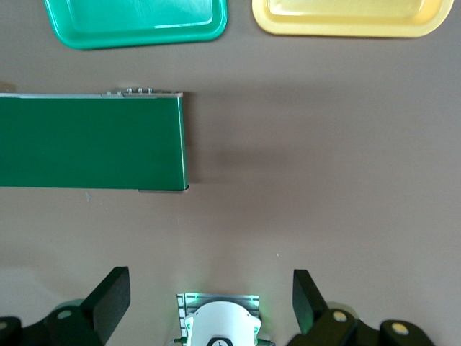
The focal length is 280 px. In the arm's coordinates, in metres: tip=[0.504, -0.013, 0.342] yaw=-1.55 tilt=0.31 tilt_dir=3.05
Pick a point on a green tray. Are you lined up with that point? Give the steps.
Green tray: pixel (85, 24)
Going straight down, the gripper lands at: (231, 125)
Gap right in the image ~ -0.217 m
Gap up in the image ~ 0.156 m
Image right, in the arm's axes = (cos(yaw), sin(yaw)) = (cos(-1.55), sin(-1.55)) = (0.021, -1.000)
Image up, in the arm's axes = (-sin(yaw), cos(yaw)) = (1.000, 0.021)
Move = gap right * image right + gap up * image up = -0.217 * (0.021, -1.000) + 0.156 * (1.000, 0.021) = (0.151, 0.220) m
Target = tip + move = (0.504, -0.013) + (0.151, 0.220) = (0.655, 0.207) m
Distance to move = sqrt(0.151**2 + 0.220**2) = 0.267 m
Lined up (within 0.02 m)? 0.267 >= 0.02, so no
